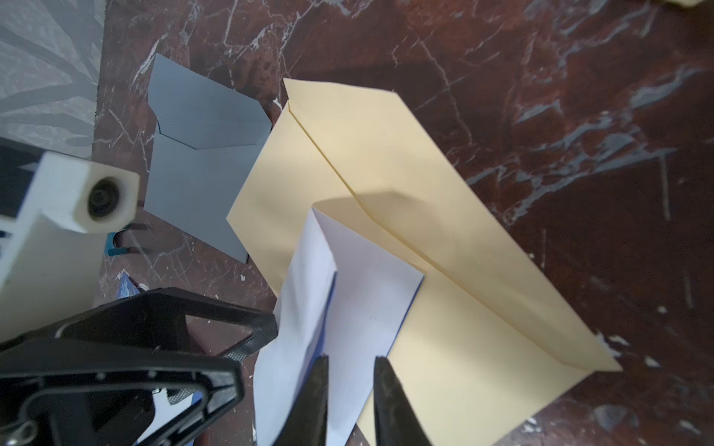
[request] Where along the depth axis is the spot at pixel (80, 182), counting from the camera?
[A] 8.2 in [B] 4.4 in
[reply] B
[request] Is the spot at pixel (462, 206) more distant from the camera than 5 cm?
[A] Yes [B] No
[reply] A
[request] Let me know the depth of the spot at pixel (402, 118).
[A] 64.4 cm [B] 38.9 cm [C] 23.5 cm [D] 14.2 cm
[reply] D
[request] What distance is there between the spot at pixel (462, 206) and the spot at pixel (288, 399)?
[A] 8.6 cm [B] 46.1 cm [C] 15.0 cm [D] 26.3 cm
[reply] C
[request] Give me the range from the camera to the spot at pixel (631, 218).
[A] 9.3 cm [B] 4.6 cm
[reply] A
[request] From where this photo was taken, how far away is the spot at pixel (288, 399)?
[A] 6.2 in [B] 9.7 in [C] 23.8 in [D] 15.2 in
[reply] A
